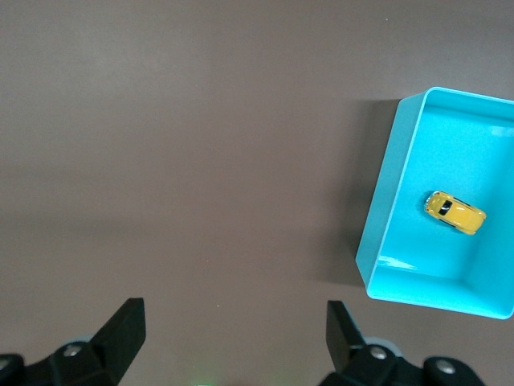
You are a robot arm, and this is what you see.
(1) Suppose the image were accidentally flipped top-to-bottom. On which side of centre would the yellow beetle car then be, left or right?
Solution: Right.
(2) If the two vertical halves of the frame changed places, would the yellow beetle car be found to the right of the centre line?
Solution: No.
